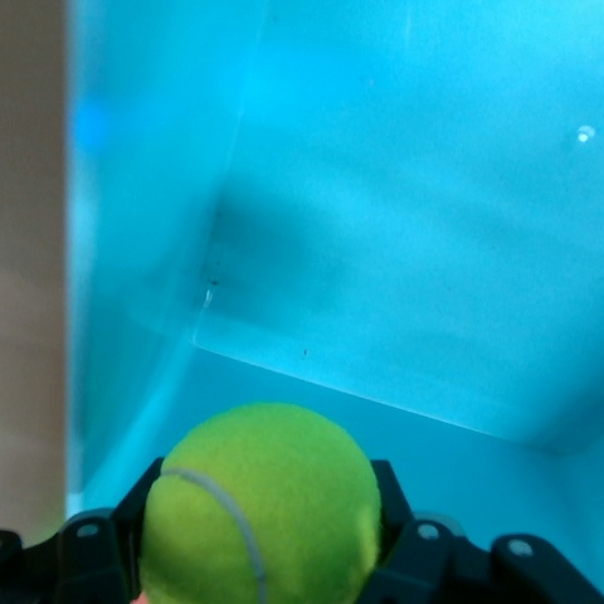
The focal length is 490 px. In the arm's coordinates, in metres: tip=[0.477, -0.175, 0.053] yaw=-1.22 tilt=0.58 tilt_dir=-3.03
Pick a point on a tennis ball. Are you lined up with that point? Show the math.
Tennis ball: at (263, 507)
Where the gripper would land: (307, 327)
Error right in the image ≈ 0.006 m (as if seen from straight overhead; perspective puts the point's pixel left of the landing spot)
Error up in the image ≈ 0.042 m (as if seen from straight overhead; perspective puts the point's pixel below the landing spot)
Image right, in the arm's axes = (cos(yaw), sin(yaw)) = (cos(-1.22), sin(-1.22)) = (0.344, -0.939)
Image up, in the arm's axes = (-sin(yaw), cos(yaw)) = (0.939, 0.344)
Move = error right × image right + error up × image up = 0.006 × (0.344, -0.939) + 0.042 × (0.939, 0.344) = (0.042, 0.009) m
New position = tip + move = (0.477, -0.175) + (0.042, 0.009) = (0.519, -0.166) m
Length of the move = √(0.042² + 0.009²) = 0.043 m
Lined up (within 0.02 m)? 0.043 ≥ 0.02, so no
